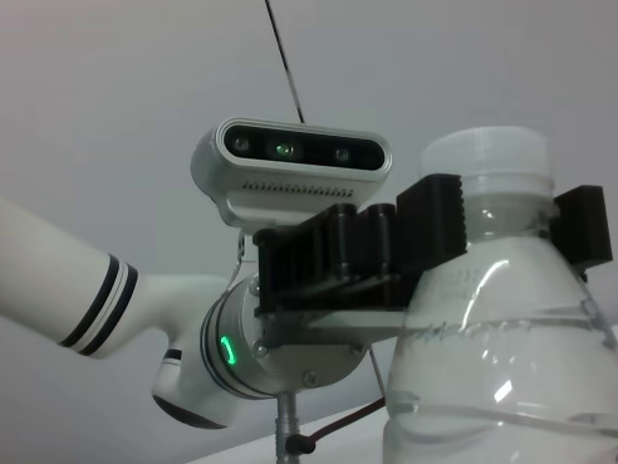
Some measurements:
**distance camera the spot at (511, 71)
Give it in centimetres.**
75 centimetres

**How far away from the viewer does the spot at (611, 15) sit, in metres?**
0.75 metres

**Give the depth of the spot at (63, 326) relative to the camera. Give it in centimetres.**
41 centimetres

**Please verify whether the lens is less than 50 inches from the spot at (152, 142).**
yes

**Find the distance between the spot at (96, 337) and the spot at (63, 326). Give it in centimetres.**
2 centimetres

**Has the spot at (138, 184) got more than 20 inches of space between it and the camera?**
yes

